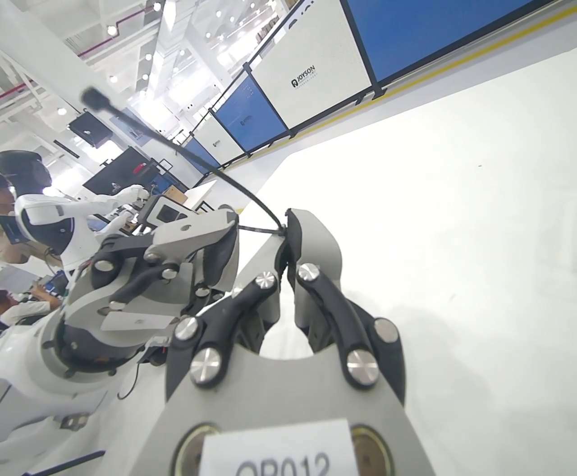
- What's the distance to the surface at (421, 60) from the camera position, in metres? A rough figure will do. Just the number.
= 1.78
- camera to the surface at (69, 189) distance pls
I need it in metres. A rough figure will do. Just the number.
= 3.43
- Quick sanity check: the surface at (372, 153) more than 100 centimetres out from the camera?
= No
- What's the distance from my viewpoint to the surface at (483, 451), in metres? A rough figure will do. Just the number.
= 0.12
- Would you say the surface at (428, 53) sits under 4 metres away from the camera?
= Yes
